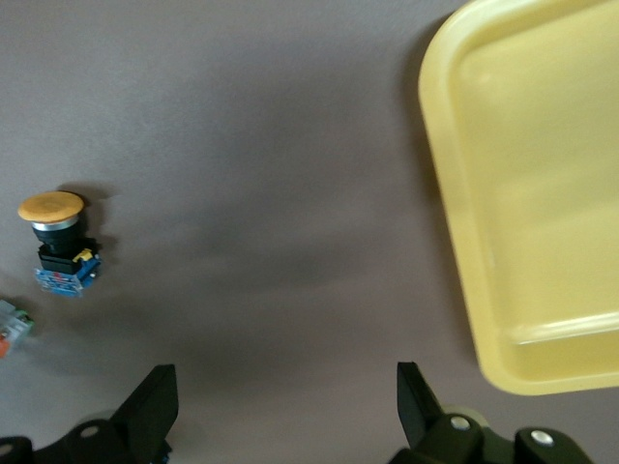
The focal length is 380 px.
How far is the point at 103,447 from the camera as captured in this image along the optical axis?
0.10 meters

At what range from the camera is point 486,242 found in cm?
24.9

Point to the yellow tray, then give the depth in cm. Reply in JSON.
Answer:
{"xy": [521, 193], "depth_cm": 23.4}

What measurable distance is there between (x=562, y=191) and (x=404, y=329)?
0.15 metres

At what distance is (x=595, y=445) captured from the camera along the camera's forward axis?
1.070 feet

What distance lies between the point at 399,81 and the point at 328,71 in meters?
0.04

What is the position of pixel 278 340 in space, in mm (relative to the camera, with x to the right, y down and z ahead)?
(-29, 92, 319)

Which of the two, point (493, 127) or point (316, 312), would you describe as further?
point (316, 312)

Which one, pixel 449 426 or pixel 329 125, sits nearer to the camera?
pixel 449 426

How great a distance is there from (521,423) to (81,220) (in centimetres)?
40.8

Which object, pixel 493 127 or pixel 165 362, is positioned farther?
pixel 165 362

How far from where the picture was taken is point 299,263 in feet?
0.92

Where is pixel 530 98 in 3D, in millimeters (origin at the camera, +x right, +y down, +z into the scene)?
(123, -76, 208)

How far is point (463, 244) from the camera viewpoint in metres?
0.22

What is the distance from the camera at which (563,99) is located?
0.21 m

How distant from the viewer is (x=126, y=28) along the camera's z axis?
0.22m

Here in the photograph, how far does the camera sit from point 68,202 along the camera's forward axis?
10.41 inches

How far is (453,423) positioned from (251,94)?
0.20 meters
